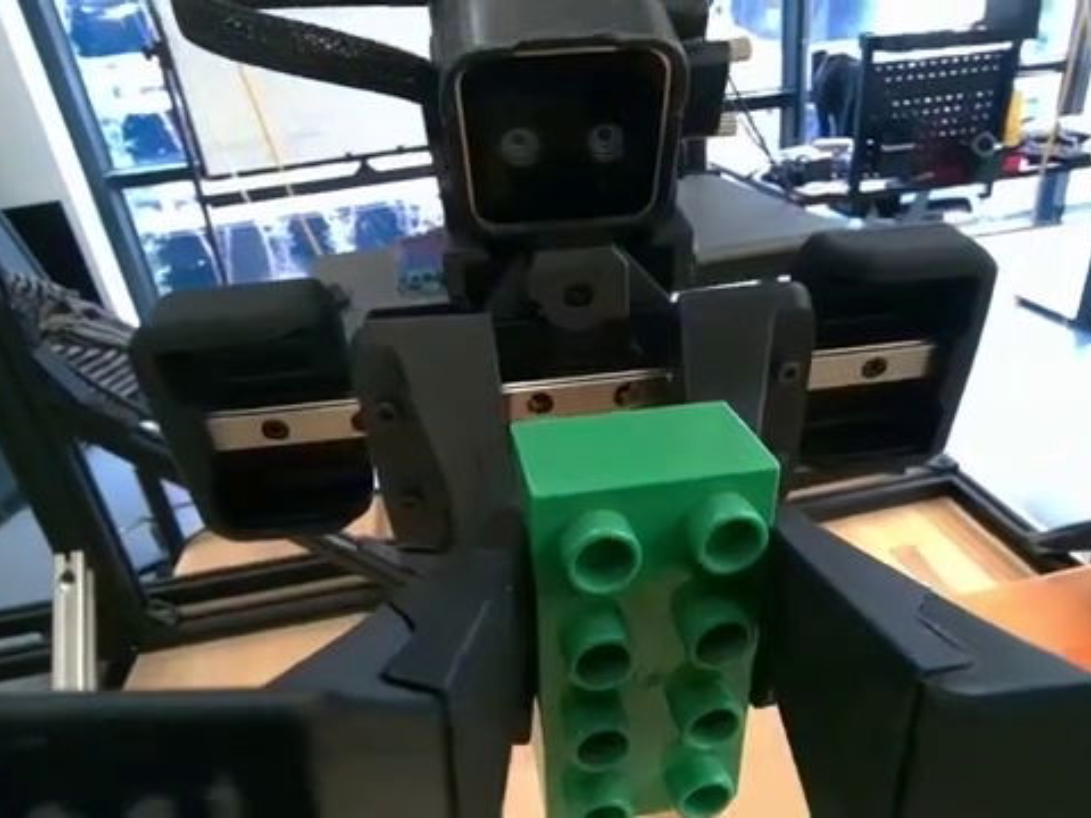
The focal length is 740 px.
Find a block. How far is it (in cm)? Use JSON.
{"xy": [651, 485], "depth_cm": 9.0}
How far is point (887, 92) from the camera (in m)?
2.019
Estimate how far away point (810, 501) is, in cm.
68.1
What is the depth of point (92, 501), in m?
0.532
